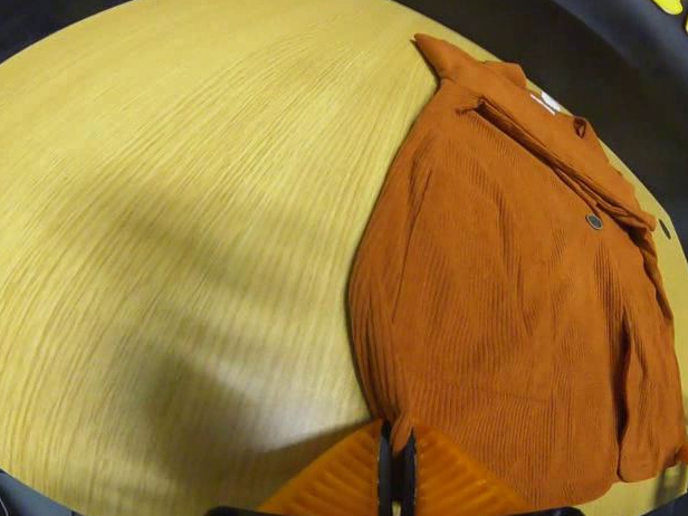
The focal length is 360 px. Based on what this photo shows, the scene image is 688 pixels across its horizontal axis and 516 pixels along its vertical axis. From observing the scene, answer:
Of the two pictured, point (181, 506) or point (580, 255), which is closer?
point (181, 506)

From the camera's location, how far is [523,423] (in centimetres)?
16.2

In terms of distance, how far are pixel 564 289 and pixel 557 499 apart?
0.562ft

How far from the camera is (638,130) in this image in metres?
0.497

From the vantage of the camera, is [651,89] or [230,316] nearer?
[230,316]

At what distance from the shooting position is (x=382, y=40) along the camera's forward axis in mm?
335

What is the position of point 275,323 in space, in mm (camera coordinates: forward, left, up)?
(149, 30, -31)

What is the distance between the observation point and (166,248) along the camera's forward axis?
0.145 m

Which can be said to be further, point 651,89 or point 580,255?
point 651,89

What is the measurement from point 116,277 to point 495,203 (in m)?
0.236

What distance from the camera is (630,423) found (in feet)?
0.605

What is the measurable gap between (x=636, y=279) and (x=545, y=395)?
241 millimetres

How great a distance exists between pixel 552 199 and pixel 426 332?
0.212 metres

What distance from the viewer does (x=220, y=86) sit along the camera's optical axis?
0.669 ft

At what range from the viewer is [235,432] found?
120 millimetres

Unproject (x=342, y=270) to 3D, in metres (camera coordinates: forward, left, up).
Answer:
(0.173, 0.001, -0.007)

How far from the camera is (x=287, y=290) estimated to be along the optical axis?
6.23 inches
